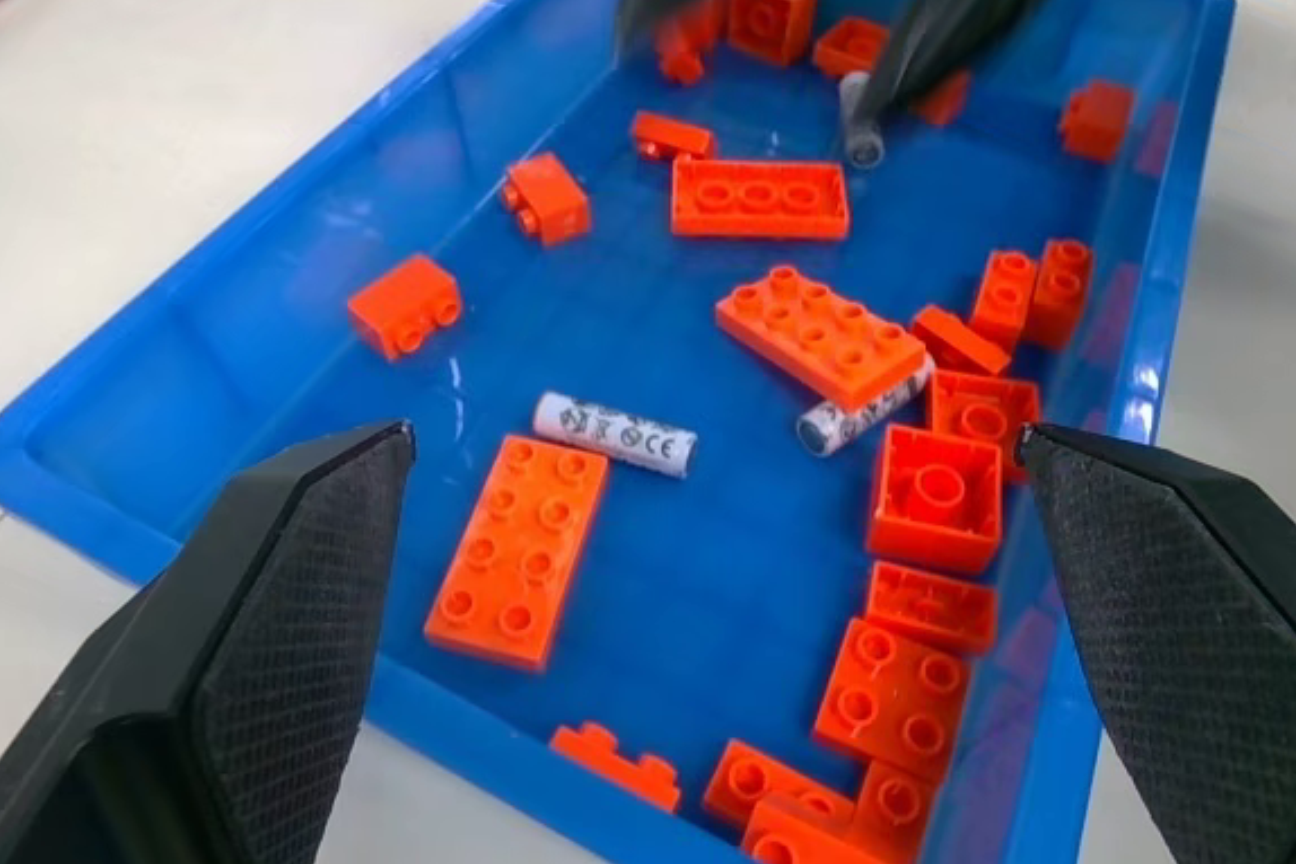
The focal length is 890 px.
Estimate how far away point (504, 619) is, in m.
0.201
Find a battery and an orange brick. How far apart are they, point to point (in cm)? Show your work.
Battery: at (653, 445), depth ≈ 23.3 cm
Orange brick: at (504, 592), depth ≈ 20.9 cm
Difference in the image plane ≈ 4.8 cm
Depth difference = 23.3 − 20.9 = 2.4 cm
Distance = √(difference in the image plane² + depth difference²) = √(4.8² + 2.4²) = 5.4 cm
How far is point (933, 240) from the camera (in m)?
0.293
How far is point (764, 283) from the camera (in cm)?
27.2
